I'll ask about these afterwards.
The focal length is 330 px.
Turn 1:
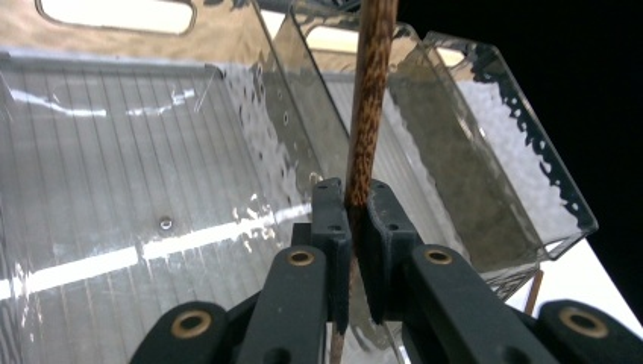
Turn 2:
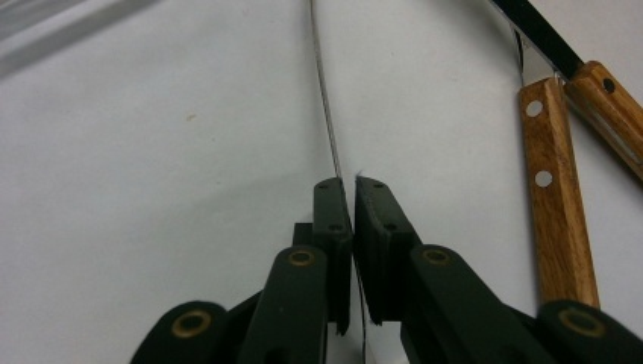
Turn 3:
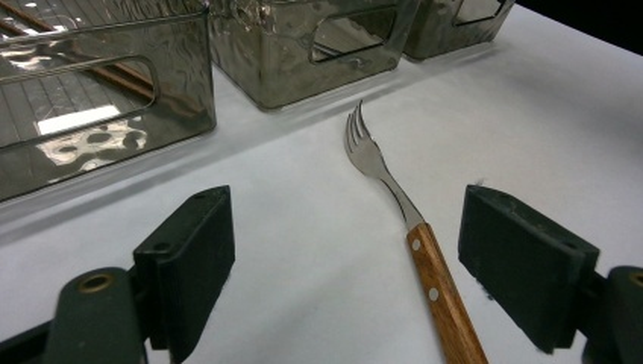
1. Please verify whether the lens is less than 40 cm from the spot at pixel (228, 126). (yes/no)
yes
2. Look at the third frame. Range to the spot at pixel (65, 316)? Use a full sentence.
The spot at pixel (65, 316) has a depth from the camera of 5 cm.
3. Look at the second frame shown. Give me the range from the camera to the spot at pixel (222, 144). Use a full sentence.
The distance between the lens and the spot at pixel (222, 144) is 12 cm.
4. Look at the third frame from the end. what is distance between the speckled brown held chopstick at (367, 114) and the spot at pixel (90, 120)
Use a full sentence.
A string stretched from the speckled brown held chopstick at (367, 114) to the spot at pixel (90, 120) would measure 21 cm.
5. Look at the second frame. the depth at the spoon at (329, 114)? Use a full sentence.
The spoon at (329, 114) lies at roughly 12 cm from the camera.
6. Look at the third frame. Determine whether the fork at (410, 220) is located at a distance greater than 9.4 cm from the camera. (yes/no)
yes
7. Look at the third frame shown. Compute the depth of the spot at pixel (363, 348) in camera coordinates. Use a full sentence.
Along the camera's viewing axis, the spot at pixel (363, 348) is 14 cm out.
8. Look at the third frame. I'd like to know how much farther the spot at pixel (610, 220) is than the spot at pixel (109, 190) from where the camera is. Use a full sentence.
Seen from the camera, the spot at pixel (610, 220) lies further off than the spot at pixel (109, 190) by about 4 cm.
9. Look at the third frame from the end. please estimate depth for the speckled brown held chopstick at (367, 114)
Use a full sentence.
Along the camera's viewing axis, the speckled brown held chopstick at (367, 114) is 8 cm out.
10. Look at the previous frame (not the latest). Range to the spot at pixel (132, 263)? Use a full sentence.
Measured from the camera, the spot at pixel (132, 263) is 11 cm away.
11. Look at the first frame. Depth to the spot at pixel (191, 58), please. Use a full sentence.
The spot at pixel (191, 58) appears at a camera distance of 26 cm.
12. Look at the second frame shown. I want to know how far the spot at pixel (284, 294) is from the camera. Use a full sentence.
From where the picture was taken, the spot at pixel (284, 294) is about 6 cm away.
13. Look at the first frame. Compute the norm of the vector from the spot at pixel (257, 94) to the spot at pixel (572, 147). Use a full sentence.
The distance separating the spot at pixel (257, 94) and the spot at pixel (572, 147) is roughly 91 cm.
